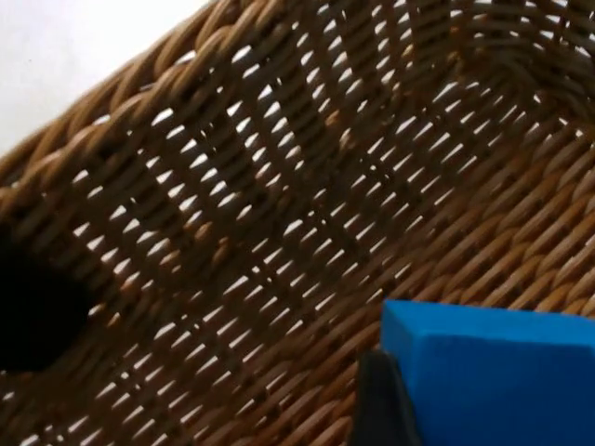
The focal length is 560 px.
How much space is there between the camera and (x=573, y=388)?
0.095 metres

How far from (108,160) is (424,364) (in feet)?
0.283

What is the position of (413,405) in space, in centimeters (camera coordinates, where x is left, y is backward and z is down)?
(-1.9, -9.4, 2.8)

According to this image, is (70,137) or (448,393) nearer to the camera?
(448,393)

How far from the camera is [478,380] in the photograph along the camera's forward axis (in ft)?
0.318

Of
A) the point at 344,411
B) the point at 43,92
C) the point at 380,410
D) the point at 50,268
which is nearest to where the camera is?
the point at 380,410

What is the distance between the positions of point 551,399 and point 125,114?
0.105 metres

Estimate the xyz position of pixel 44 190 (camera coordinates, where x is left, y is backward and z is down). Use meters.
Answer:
(0.056, -0.126, -0.011)

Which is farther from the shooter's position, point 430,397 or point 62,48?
point 62,48

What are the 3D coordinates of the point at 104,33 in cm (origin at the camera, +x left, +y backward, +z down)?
(12.9, -38.5, -13.9)

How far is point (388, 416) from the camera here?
86mm

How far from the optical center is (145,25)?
1.262ft

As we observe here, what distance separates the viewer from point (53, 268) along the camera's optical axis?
12.4 centimetres

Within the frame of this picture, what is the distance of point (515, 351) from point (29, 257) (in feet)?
0.308

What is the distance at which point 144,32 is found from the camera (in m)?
0.382

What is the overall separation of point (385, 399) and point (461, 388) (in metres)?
0.015

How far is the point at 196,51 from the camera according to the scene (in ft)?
0.448

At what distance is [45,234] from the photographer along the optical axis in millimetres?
121

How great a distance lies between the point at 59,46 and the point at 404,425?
1.251ft

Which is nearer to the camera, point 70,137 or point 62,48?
point 70,137

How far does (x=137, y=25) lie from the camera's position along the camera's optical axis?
385mm

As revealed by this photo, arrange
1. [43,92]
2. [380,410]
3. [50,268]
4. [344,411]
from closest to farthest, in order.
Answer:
[380,410], [50,268], [344,411], [43,92]
